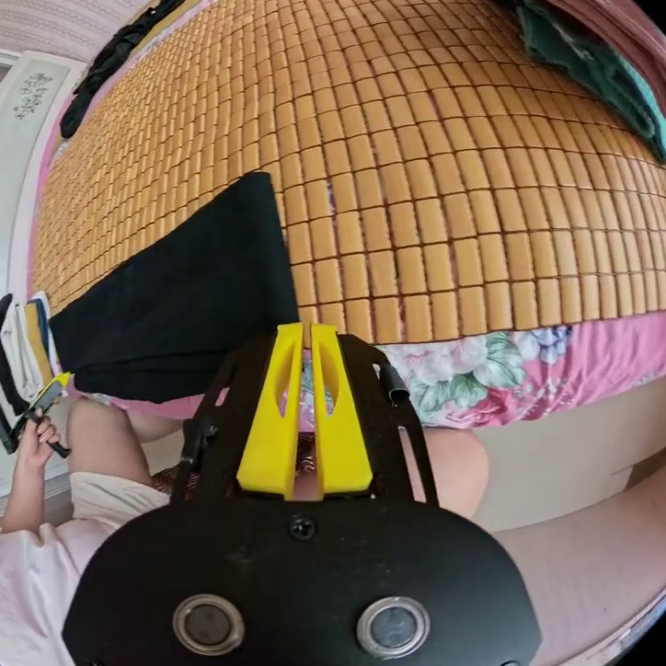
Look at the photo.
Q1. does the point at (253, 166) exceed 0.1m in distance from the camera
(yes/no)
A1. Yes.

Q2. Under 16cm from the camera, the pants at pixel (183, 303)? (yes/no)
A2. No.

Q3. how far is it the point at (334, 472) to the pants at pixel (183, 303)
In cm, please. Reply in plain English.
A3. Taking depth into account, the point at (334, 472) and the pants at pixel (183, 303) are 23.6cm apart.

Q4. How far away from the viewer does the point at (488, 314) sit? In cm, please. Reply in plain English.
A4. The point at (488, 314) sits 16.6cm from the camera.

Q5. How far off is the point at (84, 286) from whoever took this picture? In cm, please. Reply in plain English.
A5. From the lens, the point at (84, 286) is about 34.8cm away.

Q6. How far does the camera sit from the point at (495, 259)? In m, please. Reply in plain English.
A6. Measured from the camera, the point at (495, 259) is 0.160m away.

